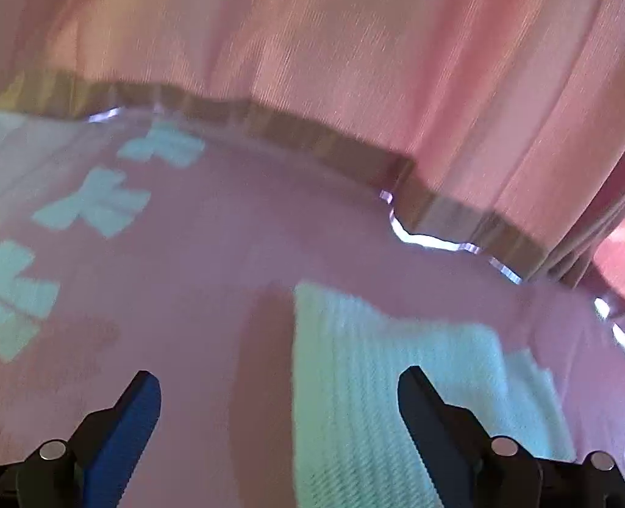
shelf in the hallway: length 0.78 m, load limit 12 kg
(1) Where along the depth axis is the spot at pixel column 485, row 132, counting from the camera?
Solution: 39.4 cm
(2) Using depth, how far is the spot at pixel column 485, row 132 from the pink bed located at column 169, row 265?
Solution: 37.2 cm
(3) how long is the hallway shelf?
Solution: the hallway shelf is 0.78 m long.
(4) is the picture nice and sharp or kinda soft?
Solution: it's kinda soft, with fine details looking a bit blurry.
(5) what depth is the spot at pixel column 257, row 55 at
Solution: 40.5 cm
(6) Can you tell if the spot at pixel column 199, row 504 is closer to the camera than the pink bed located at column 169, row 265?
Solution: yep
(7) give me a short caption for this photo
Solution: a robot gripper reaches toward a pale ribbed cloth on a pink surface beside a curtain.
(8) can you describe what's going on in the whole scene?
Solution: two dark gripper fingers come in from the bottom of the view, near a pale mint ribbed fabric item lying on a pinkish surface. the surface has light bow-like shapes on the left, and a pink curtain with a brownish lower edge hangs across the top. bright light peeks through under the curtain.
